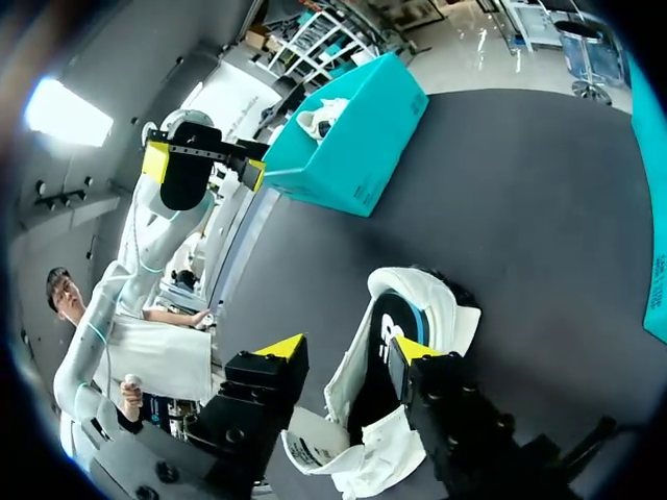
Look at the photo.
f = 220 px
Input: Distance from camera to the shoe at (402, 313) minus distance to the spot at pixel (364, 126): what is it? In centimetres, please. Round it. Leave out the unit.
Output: -14
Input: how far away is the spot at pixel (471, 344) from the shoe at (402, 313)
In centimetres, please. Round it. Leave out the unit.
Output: 10
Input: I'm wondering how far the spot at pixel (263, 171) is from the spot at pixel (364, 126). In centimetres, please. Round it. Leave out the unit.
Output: 20
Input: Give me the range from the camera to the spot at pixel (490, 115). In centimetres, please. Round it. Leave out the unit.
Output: 25
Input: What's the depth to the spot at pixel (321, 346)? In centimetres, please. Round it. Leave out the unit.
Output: 34
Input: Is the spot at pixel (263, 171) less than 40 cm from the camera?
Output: yep
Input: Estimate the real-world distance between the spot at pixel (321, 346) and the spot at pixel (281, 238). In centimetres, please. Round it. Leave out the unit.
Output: 34
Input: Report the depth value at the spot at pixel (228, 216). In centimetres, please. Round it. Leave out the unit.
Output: 143
